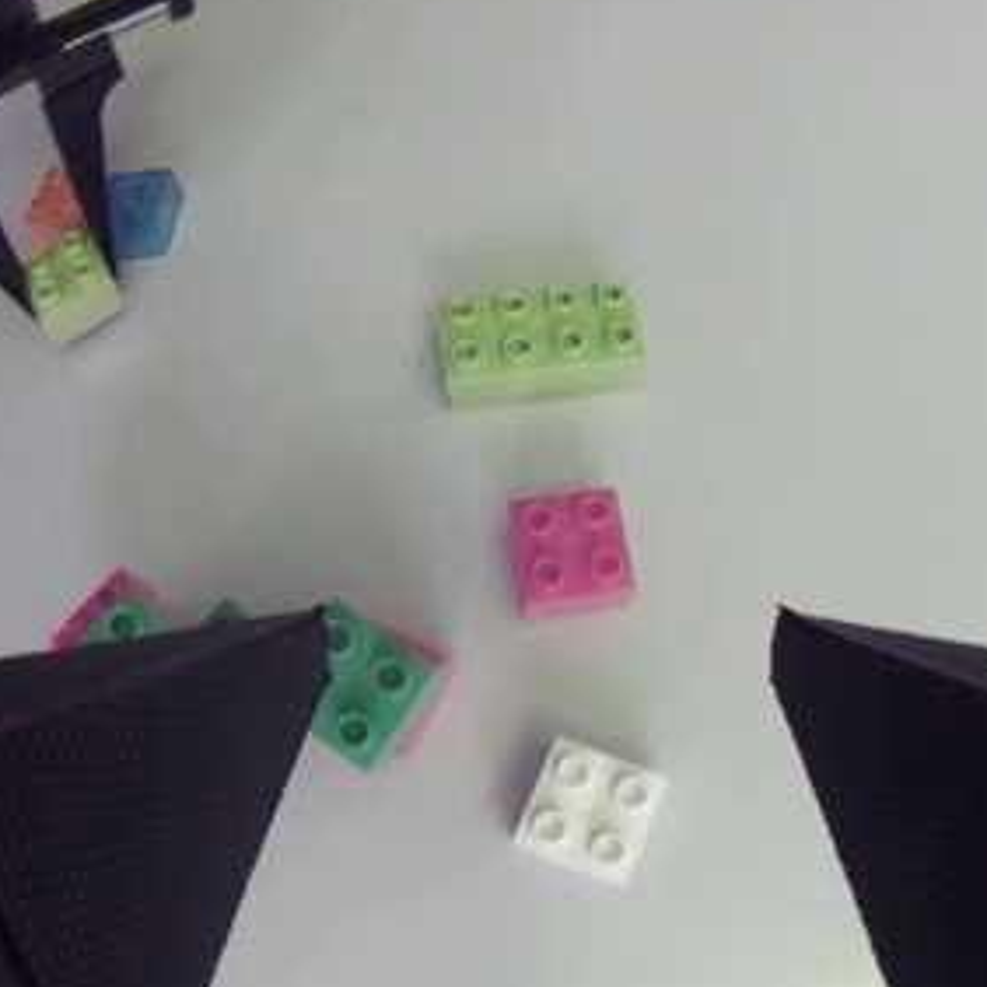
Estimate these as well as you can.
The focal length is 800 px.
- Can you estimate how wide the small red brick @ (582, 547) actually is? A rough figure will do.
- around 3 centimeters
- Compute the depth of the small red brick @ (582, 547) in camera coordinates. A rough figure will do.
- around 22 centimeters
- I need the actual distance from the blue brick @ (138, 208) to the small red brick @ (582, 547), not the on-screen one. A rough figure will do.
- around 21 centimeters
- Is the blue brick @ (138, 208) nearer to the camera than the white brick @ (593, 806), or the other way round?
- the white brick
